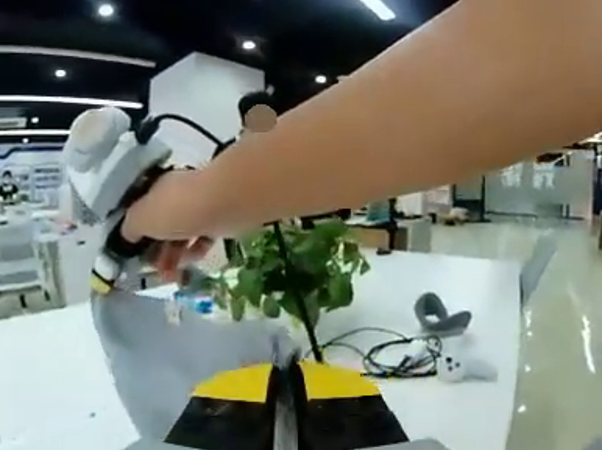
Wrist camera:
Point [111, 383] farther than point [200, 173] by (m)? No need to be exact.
0.34 m

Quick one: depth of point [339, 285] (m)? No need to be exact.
0.75 m

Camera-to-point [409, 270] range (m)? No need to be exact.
1.48 m

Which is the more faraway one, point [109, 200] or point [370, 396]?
Point [109, 200]

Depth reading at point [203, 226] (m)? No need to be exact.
0.21 m

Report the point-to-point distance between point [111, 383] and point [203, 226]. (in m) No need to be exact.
0.57 m

